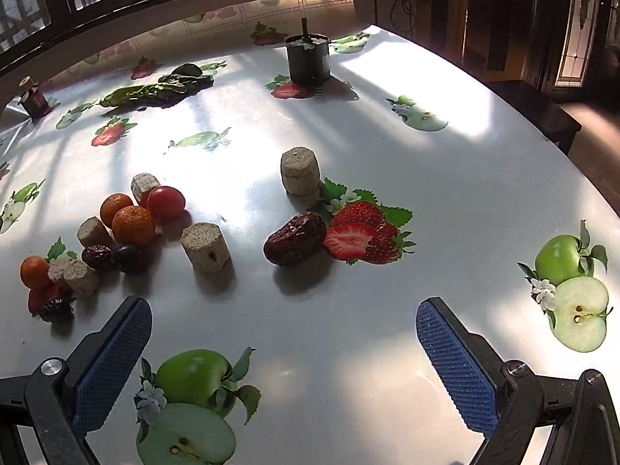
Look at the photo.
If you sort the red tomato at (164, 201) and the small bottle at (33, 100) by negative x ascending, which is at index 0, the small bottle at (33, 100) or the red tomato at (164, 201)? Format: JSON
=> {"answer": "the red tomato"}
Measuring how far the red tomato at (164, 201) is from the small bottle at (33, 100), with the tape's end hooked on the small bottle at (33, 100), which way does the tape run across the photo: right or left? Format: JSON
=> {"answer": "right"}
